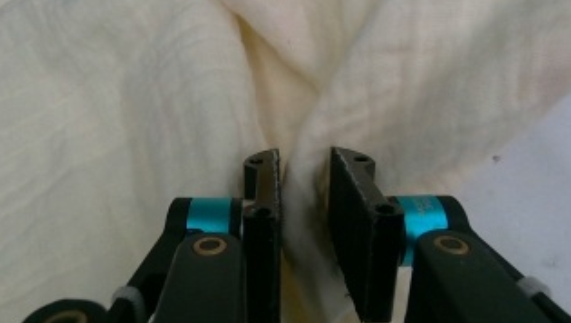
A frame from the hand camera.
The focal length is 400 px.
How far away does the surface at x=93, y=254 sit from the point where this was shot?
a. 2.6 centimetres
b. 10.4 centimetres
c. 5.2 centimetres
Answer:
b
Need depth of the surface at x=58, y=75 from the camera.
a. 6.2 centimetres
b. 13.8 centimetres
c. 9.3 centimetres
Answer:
b
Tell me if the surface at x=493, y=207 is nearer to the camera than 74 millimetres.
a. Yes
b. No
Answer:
b
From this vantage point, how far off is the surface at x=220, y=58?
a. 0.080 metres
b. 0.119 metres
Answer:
b
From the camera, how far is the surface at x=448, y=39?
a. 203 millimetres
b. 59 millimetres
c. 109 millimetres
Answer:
c
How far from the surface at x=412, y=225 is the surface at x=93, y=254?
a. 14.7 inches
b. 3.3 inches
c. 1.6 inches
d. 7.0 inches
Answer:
b
